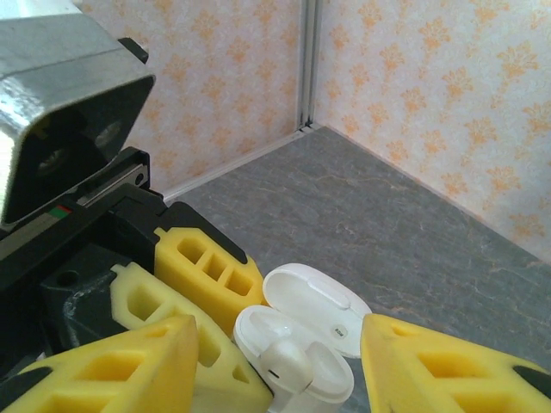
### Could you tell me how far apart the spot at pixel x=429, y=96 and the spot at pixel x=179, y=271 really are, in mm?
654 millimetres

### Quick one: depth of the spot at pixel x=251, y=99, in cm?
80.6 centimetres

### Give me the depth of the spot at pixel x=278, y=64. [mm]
796 millimetres

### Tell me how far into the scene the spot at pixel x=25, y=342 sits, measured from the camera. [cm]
10.1 centimetres

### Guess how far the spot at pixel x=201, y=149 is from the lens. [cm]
79.5 centimetres

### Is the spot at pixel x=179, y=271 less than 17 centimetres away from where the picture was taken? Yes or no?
Yes

